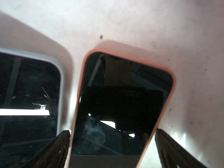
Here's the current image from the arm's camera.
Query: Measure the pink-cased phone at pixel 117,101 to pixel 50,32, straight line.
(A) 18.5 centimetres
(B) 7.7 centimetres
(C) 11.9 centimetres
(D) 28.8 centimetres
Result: B
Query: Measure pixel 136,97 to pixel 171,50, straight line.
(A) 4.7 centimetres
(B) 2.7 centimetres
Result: A
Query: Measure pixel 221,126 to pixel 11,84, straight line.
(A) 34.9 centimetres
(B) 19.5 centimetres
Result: B
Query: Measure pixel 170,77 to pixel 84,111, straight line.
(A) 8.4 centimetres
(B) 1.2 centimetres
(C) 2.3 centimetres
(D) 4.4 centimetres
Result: A
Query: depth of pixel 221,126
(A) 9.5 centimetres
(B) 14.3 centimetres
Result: A
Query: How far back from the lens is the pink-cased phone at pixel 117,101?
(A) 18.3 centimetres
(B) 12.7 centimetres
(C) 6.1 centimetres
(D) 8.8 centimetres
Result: D
